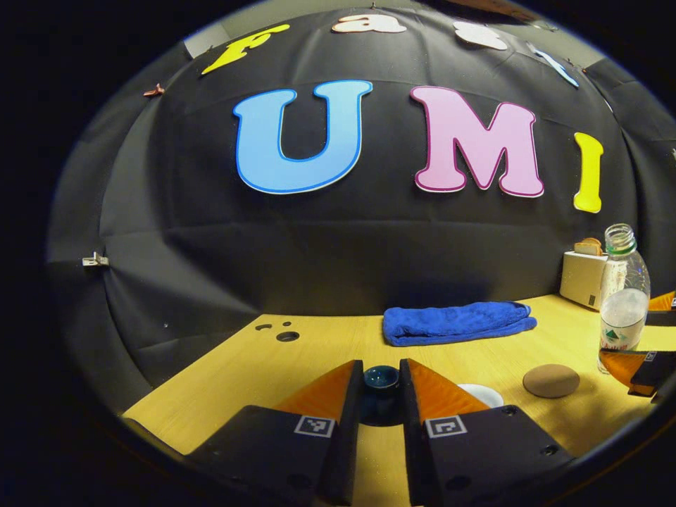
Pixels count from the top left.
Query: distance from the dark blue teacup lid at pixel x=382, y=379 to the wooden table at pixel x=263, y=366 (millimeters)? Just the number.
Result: 311
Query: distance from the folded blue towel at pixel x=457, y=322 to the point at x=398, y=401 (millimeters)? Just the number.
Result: 404
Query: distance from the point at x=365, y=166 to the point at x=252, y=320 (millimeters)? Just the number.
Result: 564
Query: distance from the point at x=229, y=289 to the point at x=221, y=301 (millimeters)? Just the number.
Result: 57
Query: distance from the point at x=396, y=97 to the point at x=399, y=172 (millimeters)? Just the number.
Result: 211
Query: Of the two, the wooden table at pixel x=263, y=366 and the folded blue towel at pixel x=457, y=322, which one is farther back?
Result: folded blue towel
